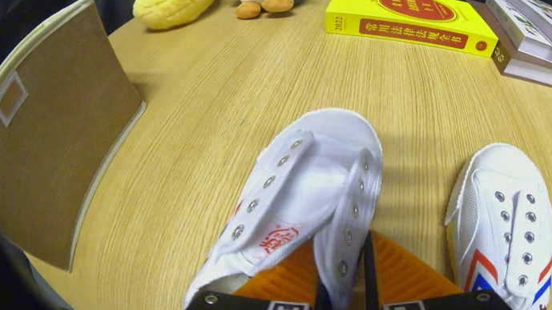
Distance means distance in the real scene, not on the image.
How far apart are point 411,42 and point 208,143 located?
12.11 inches

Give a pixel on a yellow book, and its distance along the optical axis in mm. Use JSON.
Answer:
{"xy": [408, 21], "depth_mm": 279}

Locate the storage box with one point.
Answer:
(55, 130)

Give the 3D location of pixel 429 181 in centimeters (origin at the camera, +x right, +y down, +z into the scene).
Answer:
(12.0, 2.7, 18.4)

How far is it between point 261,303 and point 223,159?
0.169m

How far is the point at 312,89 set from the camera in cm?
27.0

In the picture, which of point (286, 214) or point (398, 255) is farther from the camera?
point (286, 214)

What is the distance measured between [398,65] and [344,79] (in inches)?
3.05

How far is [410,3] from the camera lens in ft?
1.035

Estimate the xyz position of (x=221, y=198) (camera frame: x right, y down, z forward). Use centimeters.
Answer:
(-4.6, 4.1, 21.2)

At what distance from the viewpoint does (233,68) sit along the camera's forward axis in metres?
0.318

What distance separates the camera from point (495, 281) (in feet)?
0.287

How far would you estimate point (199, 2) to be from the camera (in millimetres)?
403

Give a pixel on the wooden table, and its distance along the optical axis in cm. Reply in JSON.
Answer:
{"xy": [276, 70], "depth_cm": 29.9}

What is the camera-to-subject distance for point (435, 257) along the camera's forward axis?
5.86 inches

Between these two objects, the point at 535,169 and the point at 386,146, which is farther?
the point at 386,146

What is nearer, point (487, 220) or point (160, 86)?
point (487, 220)

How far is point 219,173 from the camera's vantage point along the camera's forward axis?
0.226 metres

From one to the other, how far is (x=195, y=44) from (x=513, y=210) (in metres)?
0.461

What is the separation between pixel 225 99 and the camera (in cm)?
28.3
